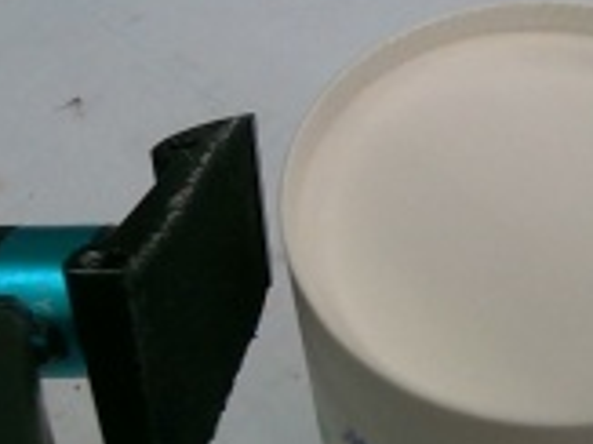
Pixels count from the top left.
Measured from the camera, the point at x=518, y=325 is seventy-nine millimetres away.
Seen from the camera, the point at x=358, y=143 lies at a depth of ninety-six millimetres.
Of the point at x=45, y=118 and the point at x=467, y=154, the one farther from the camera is the point at x=45, y=118.
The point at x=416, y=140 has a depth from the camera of ninety-five millimetres.
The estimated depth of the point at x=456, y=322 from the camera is eighty-one millimetres.
